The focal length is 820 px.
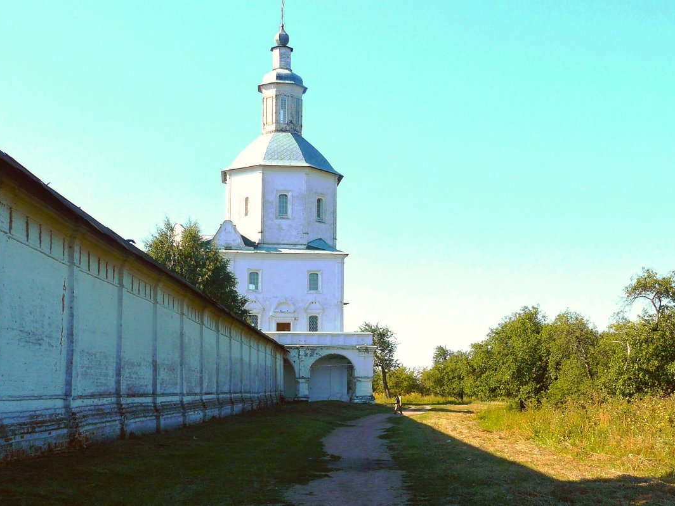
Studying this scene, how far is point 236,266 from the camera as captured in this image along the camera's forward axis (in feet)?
183

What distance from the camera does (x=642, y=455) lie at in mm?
13792

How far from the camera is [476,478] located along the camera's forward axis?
39.6 feet

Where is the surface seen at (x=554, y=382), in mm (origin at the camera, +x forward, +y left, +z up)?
(29177, -7772, -4618)

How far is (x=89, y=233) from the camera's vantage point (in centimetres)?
1420

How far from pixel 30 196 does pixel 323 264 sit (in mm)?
45032

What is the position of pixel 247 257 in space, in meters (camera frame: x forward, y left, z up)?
(55.82, 6.13, -0.28)

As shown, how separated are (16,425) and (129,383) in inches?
232

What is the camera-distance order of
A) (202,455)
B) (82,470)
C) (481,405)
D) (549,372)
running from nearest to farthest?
(82,470)
(202,455)
(549,372)
(481,405)

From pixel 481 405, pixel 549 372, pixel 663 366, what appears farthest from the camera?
pixel 481 405

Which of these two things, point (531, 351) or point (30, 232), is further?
point (531, 351)

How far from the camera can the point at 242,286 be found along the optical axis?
55786mm

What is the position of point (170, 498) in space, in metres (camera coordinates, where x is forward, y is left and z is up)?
(9.78, 1.99, -2.94)

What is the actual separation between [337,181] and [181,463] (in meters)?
48.4

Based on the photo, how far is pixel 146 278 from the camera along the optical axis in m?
18.7

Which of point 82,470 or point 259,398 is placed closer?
point 82,470

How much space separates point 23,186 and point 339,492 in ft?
19.8

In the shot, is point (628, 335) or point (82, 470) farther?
point (628, 335)

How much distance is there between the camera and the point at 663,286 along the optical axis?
1138 inches

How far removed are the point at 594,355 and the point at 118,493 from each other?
2052 cm

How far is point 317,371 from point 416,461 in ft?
125

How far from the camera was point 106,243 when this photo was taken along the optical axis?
15086 millimetres

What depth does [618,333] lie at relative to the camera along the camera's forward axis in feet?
81.7
